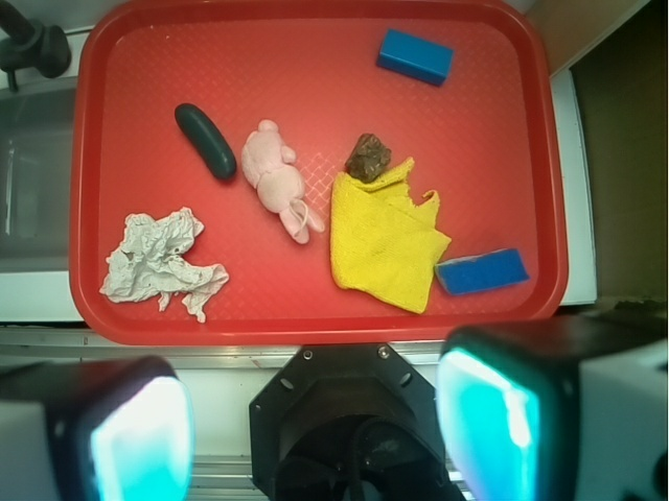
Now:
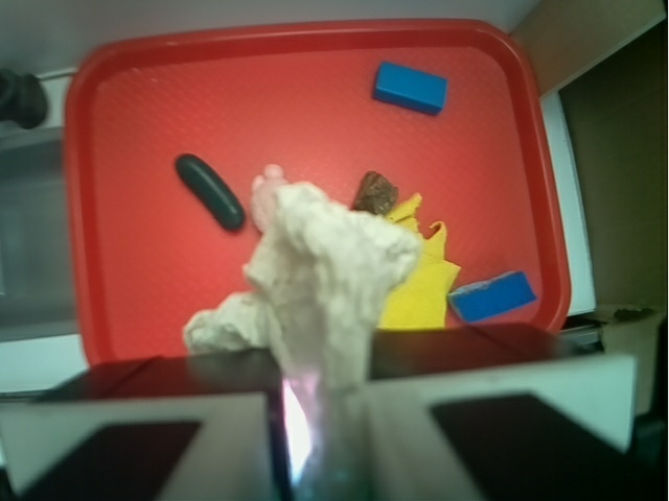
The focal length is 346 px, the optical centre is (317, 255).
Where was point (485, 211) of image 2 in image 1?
[483, 185]
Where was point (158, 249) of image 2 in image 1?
[153, 194]
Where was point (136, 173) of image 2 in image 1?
[141, 121]
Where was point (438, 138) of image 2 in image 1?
[440, 108]
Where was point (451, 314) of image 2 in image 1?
[436, 285]
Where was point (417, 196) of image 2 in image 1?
[410, 160]
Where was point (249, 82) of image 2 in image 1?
[256, 43]
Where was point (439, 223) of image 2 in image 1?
[432, 192]
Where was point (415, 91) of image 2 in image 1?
[418, 59]
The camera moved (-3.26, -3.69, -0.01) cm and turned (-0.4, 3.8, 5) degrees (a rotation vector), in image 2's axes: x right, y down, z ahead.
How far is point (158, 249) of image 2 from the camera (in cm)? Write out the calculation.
In image 1: (153, 194)
Lens distortion: small
Without the rotation = (153, 194) rotated by (0.4, -3.8, -5) degrees = (119, 205)
Shift in y = 205 - 249 = -44 px
Pixels from centre = 205 - 255 = -50 px
Depth = (focal length * move down - pixels from centre * move ahead) / shift = (346 * (-3.69) - (-50) * (-0.01)) / (-44) = (-1276.74 - 0.5) / (-44) = -1277.24 / (-44) = 29.0 cm
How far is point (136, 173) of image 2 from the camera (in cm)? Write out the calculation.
In image 1: (141, 121)
Lens distortion: too large to triangulate
Depth by eye: about 28.5 cm
